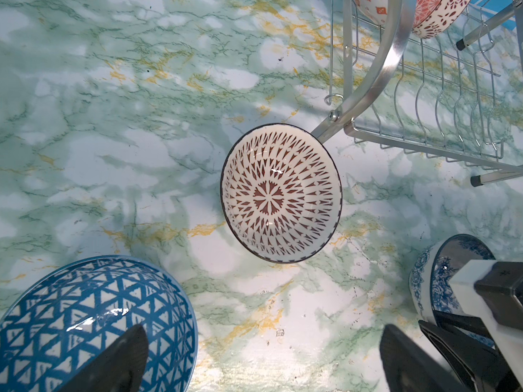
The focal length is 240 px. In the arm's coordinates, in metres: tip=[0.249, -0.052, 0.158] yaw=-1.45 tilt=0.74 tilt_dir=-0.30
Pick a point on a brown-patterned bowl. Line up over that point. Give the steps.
Brown-patterned bowl: at (279, 192)
Where the gripper would land: (206, 286)
Offset right in the picture ≈ 0.071 m
Offset up in the picture ≈ 0.089 m
Picture right, in the arm's axes = (cos(yaw), sin(yaw)) = (cos(-1.45), sin(-1.45)) = (0.121, -0.993)
Picture up, in the arm's axes = (-sin(yaw), cos(yaw)) = (0.993, 0.121)
Move = offset right × picture right + offset up × picture up = 0.071 × (0.121, -0.993) + 0.089 × (0.993, 0.121) = (0.097, -0.060) m
New position = tip + move = (0.249, -0.052) + (0.097, -0.060) = (0.346, -0.112) m
Distance to move = √(0.097² + (-0.060)²) = 0.114 m
Lined up before moving (within 0.02 m)? 0.114 ≥ 0.02, so no
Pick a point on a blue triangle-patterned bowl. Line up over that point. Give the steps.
Blue triangle-patterned bowl: at (72, 326)
Where the gripper would land: (206, 286)
Offset right in the picture ≈ -0.102 m
Offset up in the picture ≈ -0.020 m
Picture right, in the arm's axes = (cos(yaw), sin(yaw)) = (cos(-1.45), sin(-1.45)) = (0.121, -0.993)
Picture up, in the arm's axes = (-sin(yaw), cos(yaw)) = (0.993, 0.121)
Move = offset right × picture right + offset up × picture up = -0.102 × (0.121, -0.993) + (-0.020) × (0.993, 0.121) = (-0.032, 0.099) m
New position = tip + move = (0.249, -0.052) + (-0.032, 0.099) = (0.217, 0.047) m
Distance to move = √((-0.032)² + 0.099²) = 0.104 m
Lined up before moving (within 0.02 m)? 0.104 ≥ 0.02, so no
